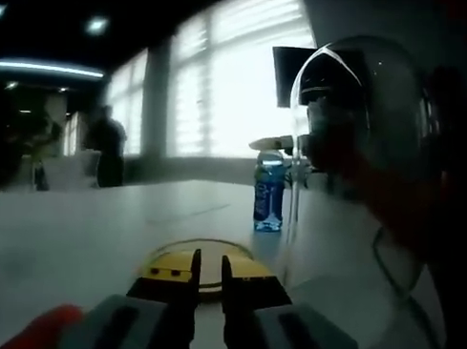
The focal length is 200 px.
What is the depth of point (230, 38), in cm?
185.5
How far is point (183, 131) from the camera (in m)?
2.36
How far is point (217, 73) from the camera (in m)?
2.00
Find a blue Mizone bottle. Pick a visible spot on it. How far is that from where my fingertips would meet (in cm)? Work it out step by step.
Where the fingertips would meet: at (204, 242), depth ≈ 12.4 cm
Blue Mizone bottle: at (270, 171), depth ≈ 43.9 cm
Forward = object depth - fingertip depth = 43.9 - 12.4 = 31.5 cm
Right of the fingertips ≈ 14.3 cm
Down from the fingertips ≈ -3.6 cm
Straight-line distance = √(forward² + right² + down²) = √(31.5² + 14.3² + (-3.6)²) = 34.8 cm
